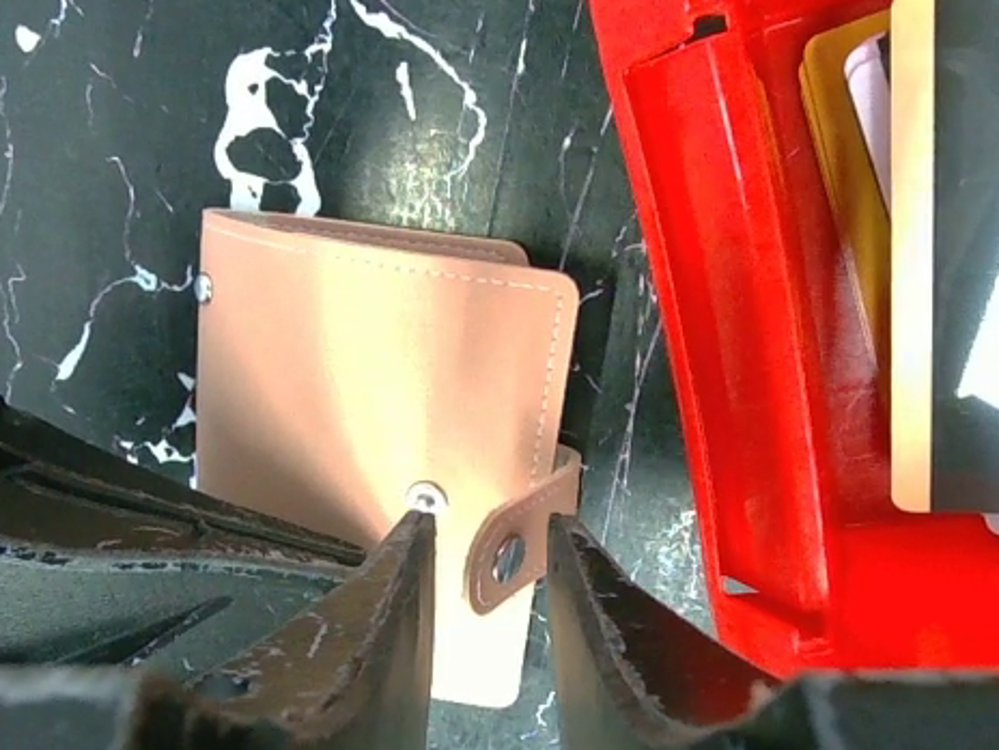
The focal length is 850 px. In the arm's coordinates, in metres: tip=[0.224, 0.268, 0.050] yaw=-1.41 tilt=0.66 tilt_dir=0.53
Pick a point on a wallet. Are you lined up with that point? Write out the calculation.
Wallet: pixel (382, 367)
Going straight down, the gripper lands at: (499, 531)
Error right in the picture ≈ -0.029 m
Error up in the picture ≈ 0.025 m
Picture right, in the arm's axes = (cos(yaw), sin(yaw)) = (cos(-1.41), sin(-1.41)) = (0.160, -0.987)
Picture up, in the arm's axes = (-sin(yaw), cos(yaw)) = (0.987, 0.160)
Move = error right × picture right + error up × picture up = -0.029 × (0.160, -0.987) + 0.025 × (0.987, 0.160) = (0.020, 0.033) m
Goal = tip + move = (0.224, 0.268) + (0.020, 0.033) = (0.244, 0.301) m
Length of the move = √(0.020² + 0.033²) = 0.039 m
Lined up (within 0.02 m)? 0.039 ≥ 0.02, so no
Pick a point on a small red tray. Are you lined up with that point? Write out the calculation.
Small red tray: pixel (707, 11)
Going straight down, the gripper lands at: (499, 531)
Error right in the picture ≈ 0.034 m
Error up in the picture ≈ 0.082 m
Picture right, in the arm's axes = (cos(yaw), sin(yaw)) = (cos(-1.41), sin(-1.41)) = (0.160, -0.987)
Picture up, in the arm's axes = (-sin(yaw), cos(yaw)) = (0.987, 0.160)
Move = error right × picture right + error up × picture up = 0.034 × (0.160, -0.987) + 0.082 × (0.987, 0.160) = (0.086, -0.020) m
Goal = tip + move = (0.224, 0.268) + (0.086, -0.020) = (0.310, 0.248) m
Length of the move = √(0.086² + (-0.020)²) = 0.088 m
Lined up (within 0.02 m)? 0.088 ≥ 0.02, so no
